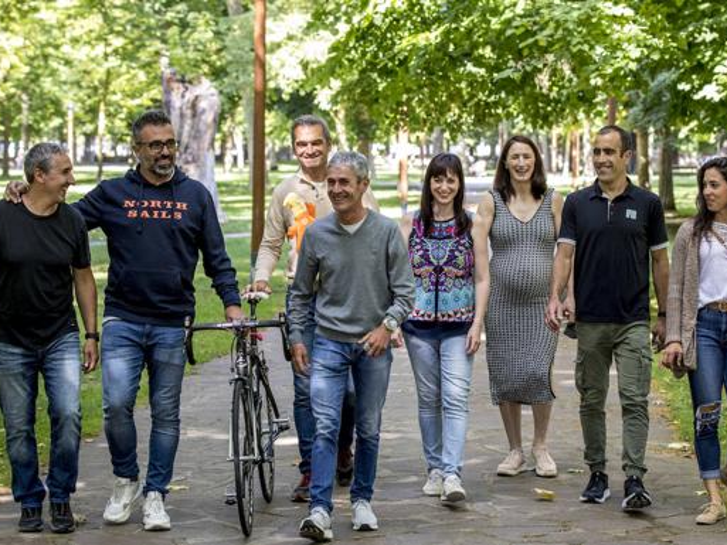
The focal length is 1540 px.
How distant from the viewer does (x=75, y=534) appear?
728 cm

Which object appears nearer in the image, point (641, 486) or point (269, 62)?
point (641, 486)

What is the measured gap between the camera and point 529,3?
689 inches

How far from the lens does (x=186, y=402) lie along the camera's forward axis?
38.5 ft

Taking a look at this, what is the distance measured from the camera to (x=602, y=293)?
787cm

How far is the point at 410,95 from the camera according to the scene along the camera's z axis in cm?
2000

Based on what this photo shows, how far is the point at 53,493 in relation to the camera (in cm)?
733

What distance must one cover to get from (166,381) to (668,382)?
6.57 metres

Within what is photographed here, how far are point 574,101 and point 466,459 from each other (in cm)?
1091

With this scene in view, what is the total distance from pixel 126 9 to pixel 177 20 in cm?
137

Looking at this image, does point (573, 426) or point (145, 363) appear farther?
point (573, 426)

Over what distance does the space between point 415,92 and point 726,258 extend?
12600 mm

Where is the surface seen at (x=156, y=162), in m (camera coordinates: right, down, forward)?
(-0.98, -0.53, 7.32)

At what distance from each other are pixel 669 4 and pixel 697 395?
12082 millimetres

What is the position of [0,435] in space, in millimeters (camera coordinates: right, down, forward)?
(-2383, 1071, 10134)

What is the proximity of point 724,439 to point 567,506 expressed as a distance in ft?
7.54

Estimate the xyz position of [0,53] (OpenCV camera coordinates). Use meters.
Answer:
(-13.41, -8.12, 57.00)

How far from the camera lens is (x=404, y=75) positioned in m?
18.9

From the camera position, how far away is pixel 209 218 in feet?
24.7

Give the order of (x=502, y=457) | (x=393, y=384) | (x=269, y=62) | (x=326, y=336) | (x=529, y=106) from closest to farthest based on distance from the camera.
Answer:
(x=326, y=336)
(x=502, y=457)
(x=393, y=384)
(x=529, y=106)
(x=269, y=62)

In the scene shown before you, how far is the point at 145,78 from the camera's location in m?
62.3

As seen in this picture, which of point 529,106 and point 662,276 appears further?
point 529,106

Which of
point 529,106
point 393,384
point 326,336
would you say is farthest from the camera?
point 529,106
